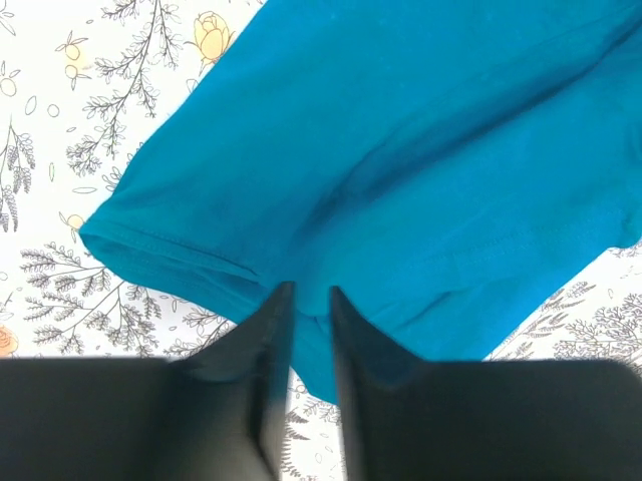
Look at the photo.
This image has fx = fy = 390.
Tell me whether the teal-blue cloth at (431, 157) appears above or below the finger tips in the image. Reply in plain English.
The teal-blue cloth at (431, 157) appears above the finger tips in the image.
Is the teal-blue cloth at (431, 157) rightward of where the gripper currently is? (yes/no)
yes
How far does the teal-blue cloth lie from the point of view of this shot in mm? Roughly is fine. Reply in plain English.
Somewhere near 189 mm.
